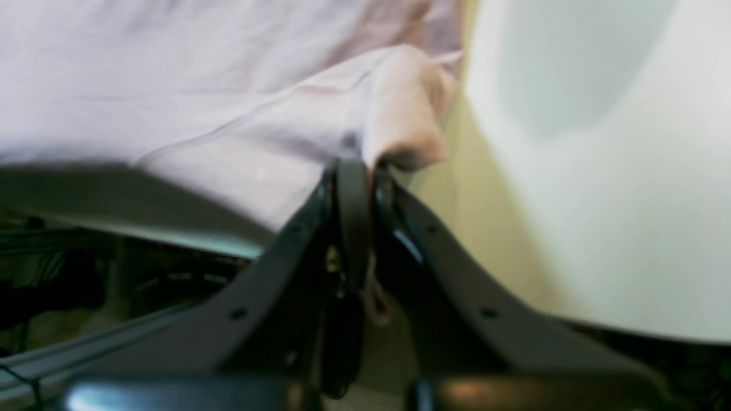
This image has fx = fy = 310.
<question>Work out how far pixel (177, 77) is from the camera's viewpoint. Roughly is fine.</question>
<answer>20 cm</answer>
<question>For this image, determine the depth of pixel (557, 122). Roughly is fine.</question>
<answer>18 cm</answer>
<question>Is pixel (717, 73) at less than 30 cm from the camera?</question>
<answer>Yes</answer>
